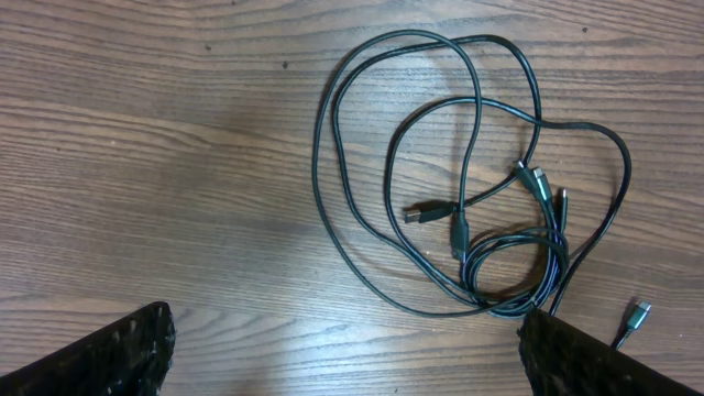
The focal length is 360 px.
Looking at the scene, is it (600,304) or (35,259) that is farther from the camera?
(600,304)

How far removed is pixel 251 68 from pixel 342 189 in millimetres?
118

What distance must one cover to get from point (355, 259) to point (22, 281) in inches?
11.21

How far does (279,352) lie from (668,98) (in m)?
0.408

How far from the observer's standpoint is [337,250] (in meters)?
0.313

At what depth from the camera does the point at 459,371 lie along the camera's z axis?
35.4 centimetres

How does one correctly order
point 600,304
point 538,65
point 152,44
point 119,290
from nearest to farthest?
1. point 152,44
2. point 538,65
3. point 119,290
4. point 600,304

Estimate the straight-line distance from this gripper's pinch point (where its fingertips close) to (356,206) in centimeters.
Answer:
21.0

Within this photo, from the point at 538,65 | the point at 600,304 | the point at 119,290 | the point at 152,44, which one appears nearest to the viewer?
the point at 152,44

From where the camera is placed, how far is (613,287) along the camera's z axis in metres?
0.343

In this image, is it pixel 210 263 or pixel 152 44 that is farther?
pixel 210 263

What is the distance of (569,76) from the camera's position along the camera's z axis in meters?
0.290

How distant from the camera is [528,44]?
0.281 meters

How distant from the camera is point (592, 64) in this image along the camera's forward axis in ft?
0.946

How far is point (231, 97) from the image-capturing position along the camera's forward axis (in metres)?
0.276

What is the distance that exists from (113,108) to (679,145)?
0.472m

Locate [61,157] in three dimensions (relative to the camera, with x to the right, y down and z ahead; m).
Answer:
(-0.230, -0.032, 0.278)

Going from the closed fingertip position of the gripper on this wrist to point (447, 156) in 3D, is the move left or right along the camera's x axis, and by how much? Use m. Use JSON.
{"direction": "right", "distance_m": 0.079}

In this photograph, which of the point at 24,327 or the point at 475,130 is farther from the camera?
the point at 24,327

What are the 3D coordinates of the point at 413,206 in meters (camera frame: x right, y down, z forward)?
(0.051, 0.006, 0.308)

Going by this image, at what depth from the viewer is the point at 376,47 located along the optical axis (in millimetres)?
275

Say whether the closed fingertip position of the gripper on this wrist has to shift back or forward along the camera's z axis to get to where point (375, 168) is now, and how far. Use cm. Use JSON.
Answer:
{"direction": "forward", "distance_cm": 20.2}

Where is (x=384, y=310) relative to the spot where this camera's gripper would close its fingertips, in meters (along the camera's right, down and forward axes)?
(0.030, 0.070, 0.236)

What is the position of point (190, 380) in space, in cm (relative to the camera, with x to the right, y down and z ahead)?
(-15.4, 17.2, 33.6)

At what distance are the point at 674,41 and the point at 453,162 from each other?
0.665 ft

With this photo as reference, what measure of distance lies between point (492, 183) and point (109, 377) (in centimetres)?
29.5

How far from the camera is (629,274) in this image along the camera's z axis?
0.340 meters
